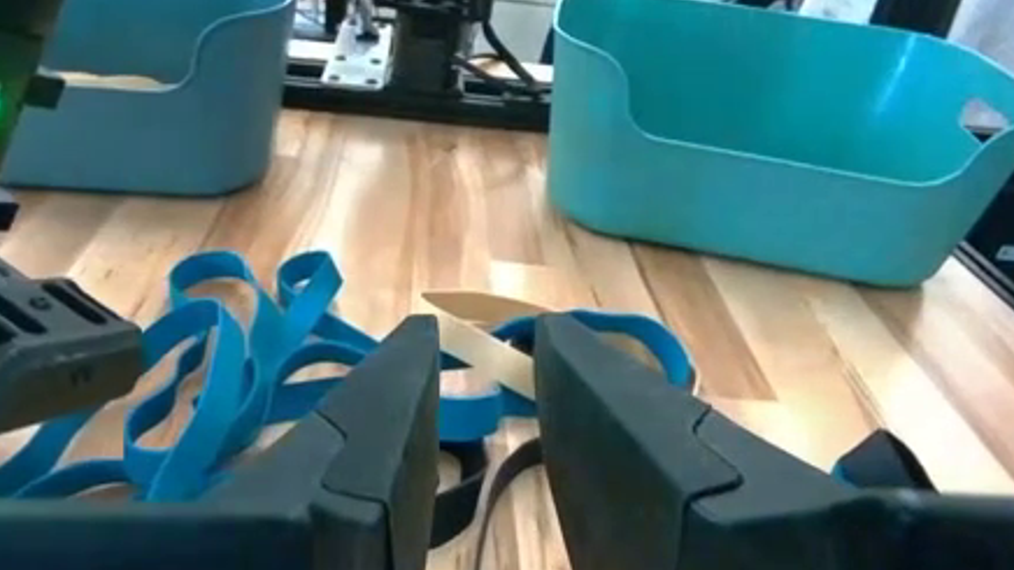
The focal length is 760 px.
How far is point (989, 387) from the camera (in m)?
0.378
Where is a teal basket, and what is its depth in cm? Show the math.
Pixel: (696, 168)
Endpoints: (551, 101), (1005, 177)
Span in the image = sqrt((1005 - 551)^2 + (177 - 101)^2) = 460 px
Actual span: about 24.7 cm
Distance from the camera = focal length * actual span / span in the image = 760 * 24.7 / 460 = 40.8 cm
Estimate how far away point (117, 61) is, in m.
0.577
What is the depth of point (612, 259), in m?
0.453
